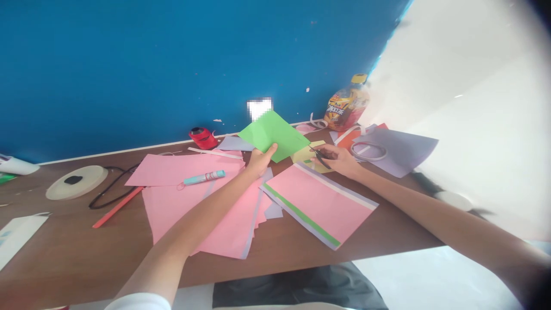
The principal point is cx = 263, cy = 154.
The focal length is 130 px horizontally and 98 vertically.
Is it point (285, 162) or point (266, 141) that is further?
point (285, 162)

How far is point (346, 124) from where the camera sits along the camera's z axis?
0.423 metres

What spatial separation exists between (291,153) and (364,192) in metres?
0.201

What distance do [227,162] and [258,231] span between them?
9.89 inches

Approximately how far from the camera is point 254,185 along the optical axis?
353 millimetres

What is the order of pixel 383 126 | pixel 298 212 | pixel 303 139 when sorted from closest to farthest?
pixel 298 212 < pixel 303 139 < pixel 383 126

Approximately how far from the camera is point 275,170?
0.383 m

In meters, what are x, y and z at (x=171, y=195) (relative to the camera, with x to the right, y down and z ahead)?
(-0.249, 0.146, 0.364)

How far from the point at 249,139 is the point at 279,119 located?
9.7 cm

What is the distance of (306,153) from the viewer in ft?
1.336

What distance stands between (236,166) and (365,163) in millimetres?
362

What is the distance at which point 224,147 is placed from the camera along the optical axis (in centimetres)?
47.8

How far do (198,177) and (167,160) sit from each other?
0.169 meters

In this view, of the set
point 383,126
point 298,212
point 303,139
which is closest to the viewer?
point 298,212

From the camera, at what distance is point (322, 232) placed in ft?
0.847

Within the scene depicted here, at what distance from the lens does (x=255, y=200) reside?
32.5 cm

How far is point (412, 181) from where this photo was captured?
316 mm

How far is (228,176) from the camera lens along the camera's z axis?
38.5 cm

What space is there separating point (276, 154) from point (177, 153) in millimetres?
357

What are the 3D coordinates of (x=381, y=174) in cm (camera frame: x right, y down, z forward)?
(30.1, 6.7, 34.6)

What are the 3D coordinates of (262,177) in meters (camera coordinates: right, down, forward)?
(-0.004, 0.080, 0.369)
